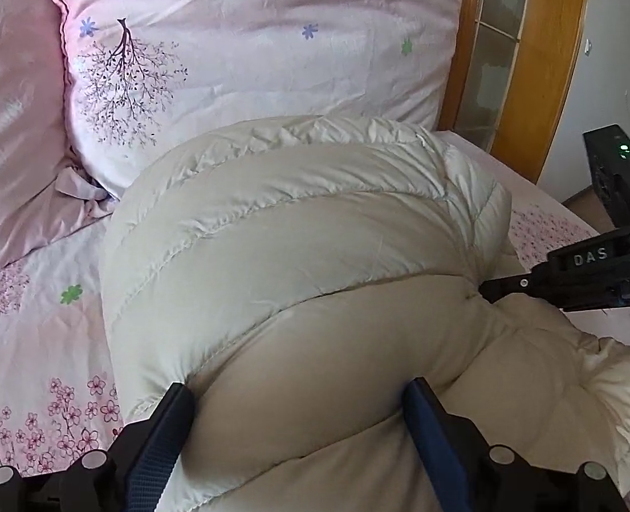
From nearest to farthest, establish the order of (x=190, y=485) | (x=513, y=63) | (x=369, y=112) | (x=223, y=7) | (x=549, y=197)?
(x=190, y=485) < (x=223, y=7) < (x=369, y=112) < (x=549, y=197) < (x=513, y=63)

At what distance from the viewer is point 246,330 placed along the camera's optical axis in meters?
0.106

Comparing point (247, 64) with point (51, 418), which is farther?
point (247, 64)

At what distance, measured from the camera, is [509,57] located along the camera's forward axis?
4.446 ft

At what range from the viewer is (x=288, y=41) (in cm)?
33.9

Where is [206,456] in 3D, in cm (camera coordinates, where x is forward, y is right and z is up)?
(8.8, -3.2, -5.8)

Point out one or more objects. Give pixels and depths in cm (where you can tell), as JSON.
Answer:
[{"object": "puffy cream jacket", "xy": [303, 279]}, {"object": "bed", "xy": [17, 382], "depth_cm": 17.3}]

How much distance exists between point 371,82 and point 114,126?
0.318 metres

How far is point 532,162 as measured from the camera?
1.570 meters

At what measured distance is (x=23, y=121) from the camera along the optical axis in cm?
25.0

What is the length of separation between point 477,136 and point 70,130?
5.949 feet

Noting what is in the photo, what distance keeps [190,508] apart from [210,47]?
0.380 m

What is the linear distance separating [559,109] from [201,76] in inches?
70.52

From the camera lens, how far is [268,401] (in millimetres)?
94

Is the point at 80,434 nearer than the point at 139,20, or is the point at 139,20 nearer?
the point at 80,434

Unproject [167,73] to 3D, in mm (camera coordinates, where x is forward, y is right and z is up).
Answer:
(309, -148, 195)

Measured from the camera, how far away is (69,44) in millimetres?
255

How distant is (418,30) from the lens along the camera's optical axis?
15.73 inches
